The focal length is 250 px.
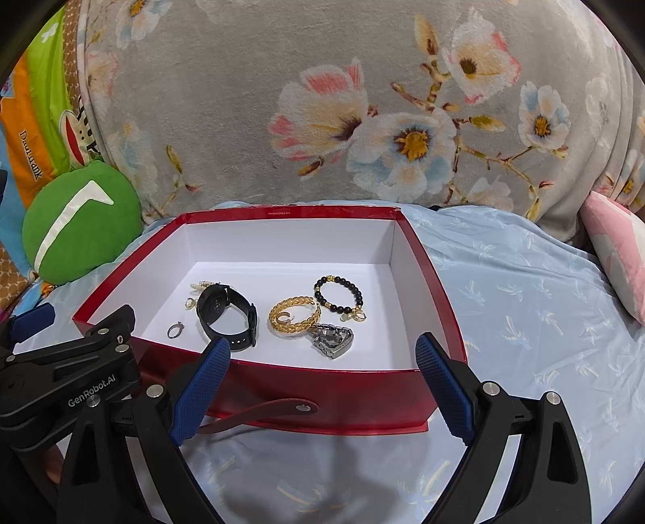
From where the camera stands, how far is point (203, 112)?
0.36 m

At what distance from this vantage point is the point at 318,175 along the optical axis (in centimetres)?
45.8

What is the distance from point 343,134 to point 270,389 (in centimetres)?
41.2

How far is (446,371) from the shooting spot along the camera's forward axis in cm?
7.9

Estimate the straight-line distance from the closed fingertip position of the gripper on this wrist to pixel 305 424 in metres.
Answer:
0.09

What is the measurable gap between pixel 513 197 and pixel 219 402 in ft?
2.06

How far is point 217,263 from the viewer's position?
1.248ft

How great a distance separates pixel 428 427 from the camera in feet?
0.54

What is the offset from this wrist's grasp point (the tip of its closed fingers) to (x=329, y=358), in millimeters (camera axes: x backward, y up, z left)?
(-103, -48, -4)

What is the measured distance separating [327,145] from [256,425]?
17.03 inches

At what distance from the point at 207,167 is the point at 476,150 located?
0.54 meters

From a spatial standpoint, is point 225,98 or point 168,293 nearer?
point 168,293

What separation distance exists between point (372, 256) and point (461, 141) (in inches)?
11.74

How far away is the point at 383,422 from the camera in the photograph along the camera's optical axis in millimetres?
160

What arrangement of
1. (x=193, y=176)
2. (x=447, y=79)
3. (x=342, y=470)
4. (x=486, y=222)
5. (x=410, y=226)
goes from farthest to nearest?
(x=193, y=176) > (x=486, y=222) > (x=447, y=79) > (x=410, y=226) > (x=342, y=470)

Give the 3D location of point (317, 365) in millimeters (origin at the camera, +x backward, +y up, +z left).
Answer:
(-226, -89, 6)

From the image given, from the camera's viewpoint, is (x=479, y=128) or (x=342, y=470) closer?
(x=342, y=470)

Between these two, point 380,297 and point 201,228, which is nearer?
point 380,297

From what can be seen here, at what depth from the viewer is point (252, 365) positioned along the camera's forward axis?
0.407ft

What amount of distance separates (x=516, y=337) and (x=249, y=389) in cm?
29.5

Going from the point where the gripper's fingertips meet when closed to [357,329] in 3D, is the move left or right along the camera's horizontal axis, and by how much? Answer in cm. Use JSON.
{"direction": "right", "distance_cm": 3.5}

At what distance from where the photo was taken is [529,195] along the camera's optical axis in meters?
0.40

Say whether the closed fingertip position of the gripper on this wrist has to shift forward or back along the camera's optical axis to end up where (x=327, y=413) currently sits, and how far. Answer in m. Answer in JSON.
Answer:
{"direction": "forward", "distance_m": 0.023}

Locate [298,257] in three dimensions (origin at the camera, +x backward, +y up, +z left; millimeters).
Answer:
(-365, 20, 37)

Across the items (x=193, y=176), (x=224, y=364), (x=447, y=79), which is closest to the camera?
(x=224, y=364)

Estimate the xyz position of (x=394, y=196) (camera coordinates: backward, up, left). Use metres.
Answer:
(-0.482, 0.151, -0.144)

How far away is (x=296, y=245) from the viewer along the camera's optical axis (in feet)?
1.16
